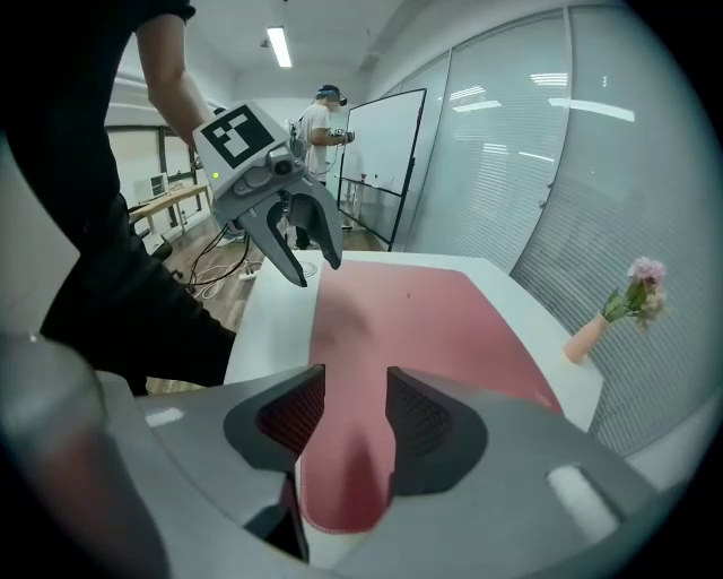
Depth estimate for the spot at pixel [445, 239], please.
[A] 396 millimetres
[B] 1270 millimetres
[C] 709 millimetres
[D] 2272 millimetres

B

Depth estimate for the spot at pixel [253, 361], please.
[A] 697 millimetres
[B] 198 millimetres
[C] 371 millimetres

B

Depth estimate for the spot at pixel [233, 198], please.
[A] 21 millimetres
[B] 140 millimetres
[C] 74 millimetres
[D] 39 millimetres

B

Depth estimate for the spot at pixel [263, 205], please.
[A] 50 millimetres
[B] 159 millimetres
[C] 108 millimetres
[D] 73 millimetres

B

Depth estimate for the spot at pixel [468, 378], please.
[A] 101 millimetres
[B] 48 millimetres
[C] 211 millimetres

C

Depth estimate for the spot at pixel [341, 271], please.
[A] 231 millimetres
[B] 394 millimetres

B

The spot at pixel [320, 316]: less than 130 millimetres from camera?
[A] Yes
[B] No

B

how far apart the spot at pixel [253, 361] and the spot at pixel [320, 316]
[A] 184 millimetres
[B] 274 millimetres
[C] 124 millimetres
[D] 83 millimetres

C

